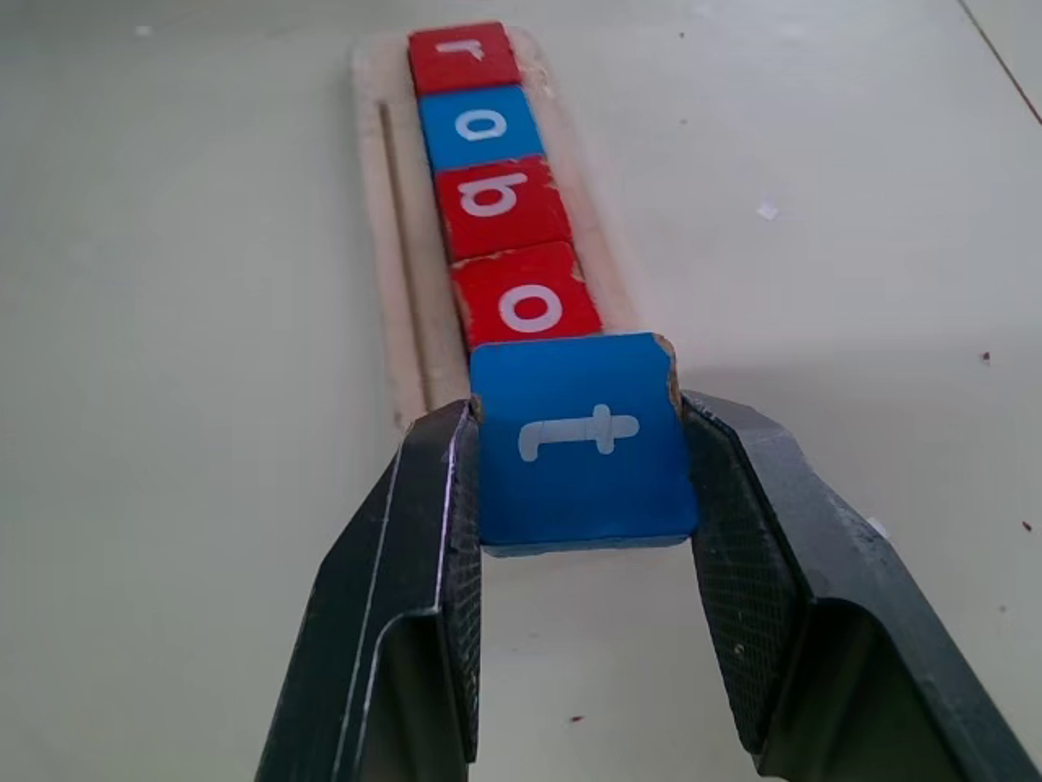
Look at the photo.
- Assuming the axes x right, y up, z forward, what is the location of the red tile in cm relative to the camera?
= (-1.2, 10.1, 19.2)
